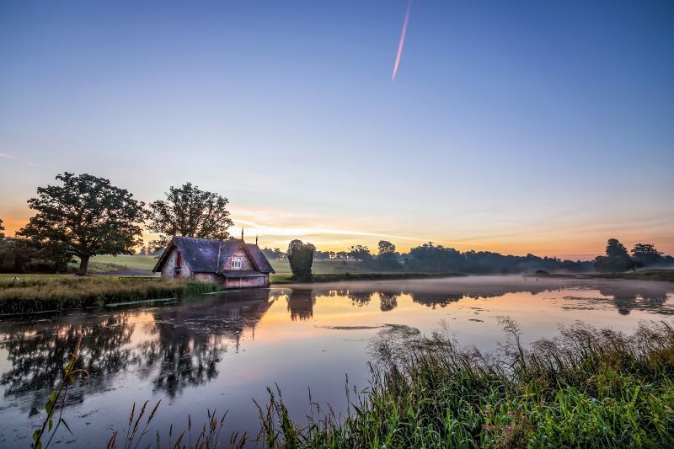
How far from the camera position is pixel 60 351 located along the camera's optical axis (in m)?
11.3

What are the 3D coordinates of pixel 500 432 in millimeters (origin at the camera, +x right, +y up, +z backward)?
(2369, -3008, -4680)

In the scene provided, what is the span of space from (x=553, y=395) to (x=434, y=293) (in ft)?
106

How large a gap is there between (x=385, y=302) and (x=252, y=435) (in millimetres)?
23225

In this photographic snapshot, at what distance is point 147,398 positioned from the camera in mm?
7855

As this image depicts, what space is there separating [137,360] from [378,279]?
61372mm

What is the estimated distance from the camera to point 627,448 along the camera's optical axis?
4406mm

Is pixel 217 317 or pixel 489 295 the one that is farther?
pixel 489 295

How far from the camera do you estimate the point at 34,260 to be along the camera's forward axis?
1426 inches

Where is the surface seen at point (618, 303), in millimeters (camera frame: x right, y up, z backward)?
(23014, -6467, -26438)

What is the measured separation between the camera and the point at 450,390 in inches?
270

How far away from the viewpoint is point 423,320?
754 inches

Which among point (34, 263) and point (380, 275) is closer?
point (34, 263)

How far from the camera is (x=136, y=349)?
12008 millimetres

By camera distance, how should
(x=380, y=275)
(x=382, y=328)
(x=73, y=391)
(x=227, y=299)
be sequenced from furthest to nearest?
(x=380, y=275) > (x=227, y=299) > (x=382, y=328) > (x=73, y=391)

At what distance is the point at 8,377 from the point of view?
9.01 meters

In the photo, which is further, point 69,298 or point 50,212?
point 50,212

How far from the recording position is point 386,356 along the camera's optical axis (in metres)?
10.7

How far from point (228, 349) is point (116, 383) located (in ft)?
13.5

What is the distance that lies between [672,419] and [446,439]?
3.30 meters

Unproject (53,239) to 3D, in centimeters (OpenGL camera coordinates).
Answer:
(-3259, -174, -3722)

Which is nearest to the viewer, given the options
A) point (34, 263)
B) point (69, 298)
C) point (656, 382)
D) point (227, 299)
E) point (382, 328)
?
point (656, 382)

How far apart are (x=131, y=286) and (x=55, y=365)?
16.2 meters
